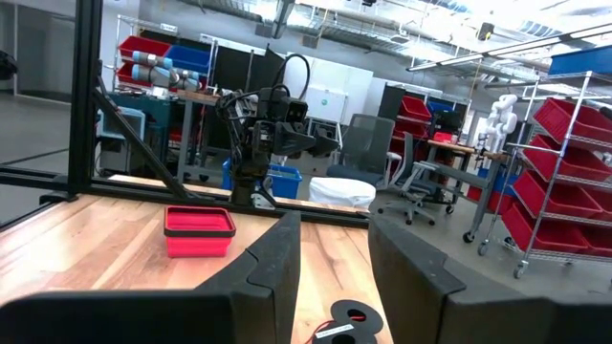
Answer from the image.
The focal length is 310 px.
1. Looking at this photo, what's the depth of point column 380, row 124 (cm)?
Approximately 316.1 centimeters.
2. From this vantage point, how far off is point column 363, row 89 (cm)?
Approximately 454.0 centimeters.
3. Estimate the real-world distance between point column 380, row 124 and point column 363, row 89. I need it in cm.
Approximately 156.6 centimeters.
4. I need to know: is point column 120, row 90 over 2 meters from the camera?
Yes.
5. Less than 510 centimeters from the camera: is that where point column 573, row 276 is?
Yes.
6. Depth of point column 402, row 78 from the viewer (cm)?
Approximately 517.6 centimeters.
